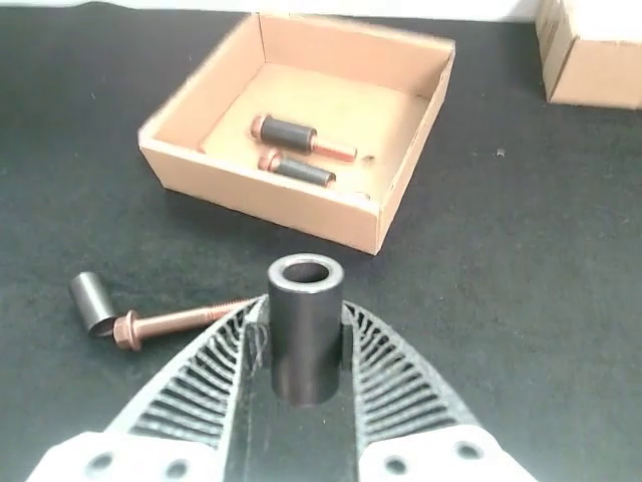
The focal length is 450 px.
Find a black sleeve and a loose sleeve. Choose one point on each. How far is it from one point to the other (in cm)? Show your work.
Black sleeve: at (304, 326), depth ≈ 11.4 cm
Loose sleeve: at (92, 301), depth ≈ 24.1 cm
Gap across the image ≈ 12.0 cm
Depth gap = 24.1 - 11.4 = 12.7 cm
Distance = √(gap across the image² + depth gap²) = √(12.0² + 12.7²) = 17.5 cm
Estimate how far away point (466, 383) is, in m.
0.222
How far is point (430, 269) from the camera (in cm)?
26.1
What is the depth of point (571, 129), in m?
0.323
